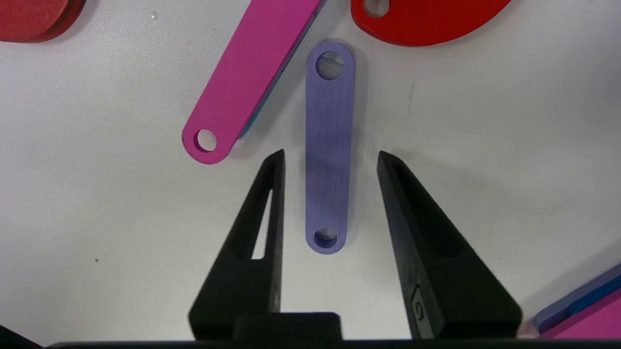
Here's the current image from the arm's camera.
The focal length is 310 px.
[INFO] the purple bar at (328, 145) distance from viewpoint: 5 inches
[INFO] distance from camera to the pink bar at (252, 72): 5 inches
[INFO] viewer distance to pixel (517, 248): 5 inches
[INFO] pixel (540, 52) camera range: 4 inches
[INFO] pixel (196, 171) camera range: 6 inches
[INFO] dist pixel (499, 62) to the purple bar at (328, 145): 3 inches
[INFO] camera-to-pixel (54, 299) distance: 7 inches
[INFO] camera-to-pixel (343, 151) distance: 5 inches
